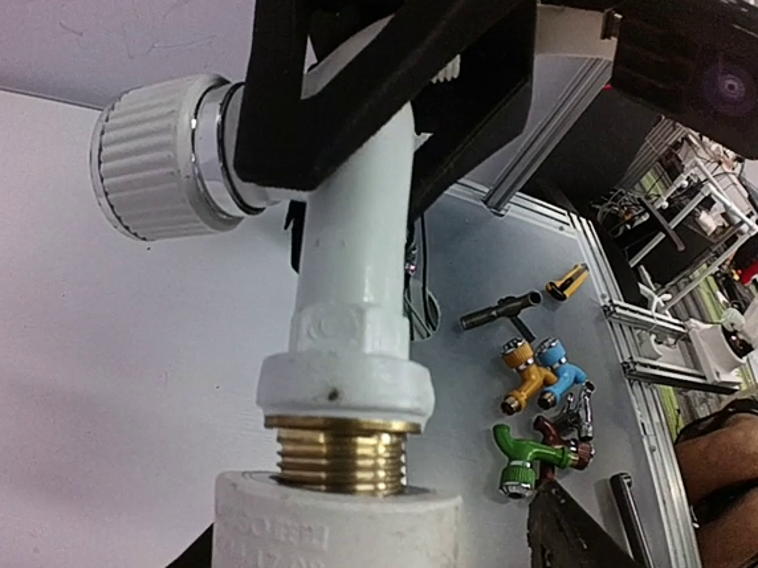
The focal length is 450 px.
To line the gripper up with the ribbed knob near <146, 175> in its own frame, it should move 5.1 cm left and 7.2 cm up.
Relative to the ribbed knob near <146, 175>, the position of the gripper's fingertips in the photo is lower.
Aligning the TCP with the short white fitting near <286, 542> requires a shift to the left.
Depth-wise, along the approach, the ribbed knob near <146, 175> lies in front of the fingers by 1.3 cm.
